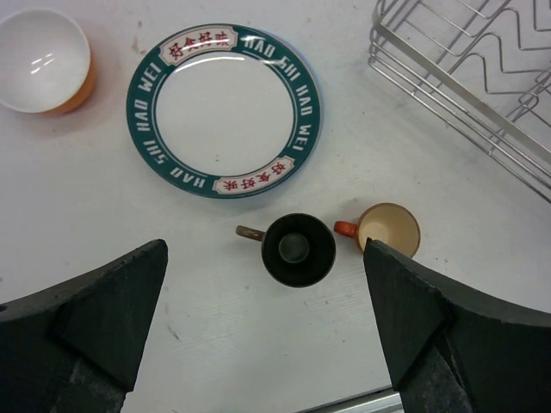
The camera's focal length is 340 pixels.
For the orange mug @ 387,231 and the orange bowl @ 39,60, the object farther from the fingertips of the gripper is the orange bowl.
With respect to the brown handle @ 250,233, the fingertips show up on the right side of the frame.
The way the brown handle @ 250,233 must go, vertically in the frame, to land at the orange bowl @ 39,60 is up.
